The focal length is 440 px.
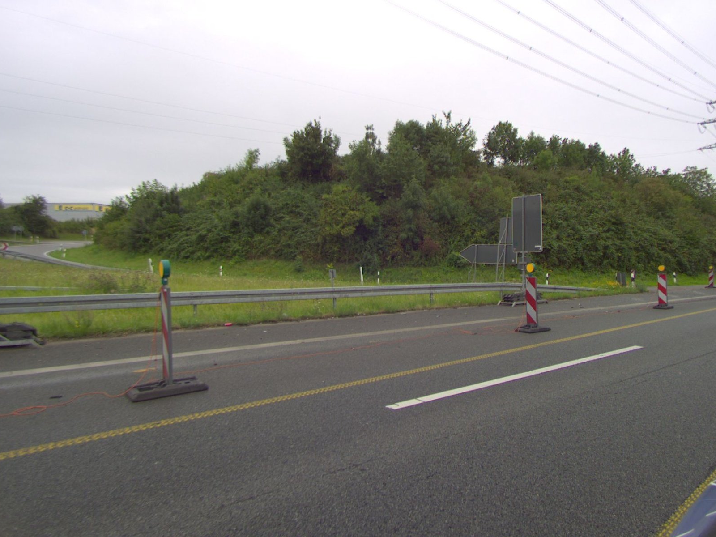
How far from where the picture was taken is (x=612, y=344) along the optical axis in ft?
26.5

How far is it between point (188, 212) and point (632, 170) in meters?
67.6

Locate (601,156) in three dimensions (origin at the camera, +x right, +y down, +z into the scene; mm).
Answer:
(34675, -15338, 62319)

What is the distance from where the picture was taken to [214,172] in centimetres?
6003

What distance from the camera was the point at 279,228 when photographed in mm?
39477

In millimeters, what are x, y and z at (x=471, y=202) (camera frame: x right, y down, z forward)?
(9744, -5406, 37831)

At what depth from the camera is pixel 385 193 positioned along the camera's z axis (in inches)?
1734

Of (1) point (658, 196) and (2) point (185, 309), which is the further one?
(1) point (658, 196)

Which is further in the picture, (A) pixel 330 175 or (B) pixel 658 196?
(B) pixel 658 196

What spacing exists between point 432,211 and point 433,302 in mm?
24976

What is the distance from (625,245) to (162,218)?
44001 mm

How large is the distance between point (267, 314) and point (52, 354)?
4.86 metres

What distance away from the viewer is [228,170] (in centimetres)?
5006

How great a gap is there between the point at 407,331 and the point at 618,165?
72.0 meters

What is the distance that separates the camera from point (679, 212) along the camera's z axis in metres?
52.1

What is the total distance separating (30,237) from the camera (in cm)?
7065

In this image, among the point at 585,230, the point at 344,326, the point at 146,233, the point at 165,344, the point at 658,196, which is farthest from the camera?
the point at 658,196

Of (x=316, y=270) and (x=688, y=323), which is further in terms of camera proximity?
(x=316, y=270)

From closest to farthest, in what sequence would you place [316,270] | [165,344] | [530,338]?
[165,344] → [530,338] → [316,270]

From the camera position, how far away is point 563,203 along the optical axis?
42.8 m

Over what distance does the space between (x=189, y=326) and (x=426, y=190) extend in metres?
35.5

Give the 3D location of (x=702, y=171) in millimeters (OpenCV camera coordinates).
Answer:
(54883, -14815, 69393)

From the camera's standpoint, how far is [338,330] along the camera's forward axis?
9.76 metres
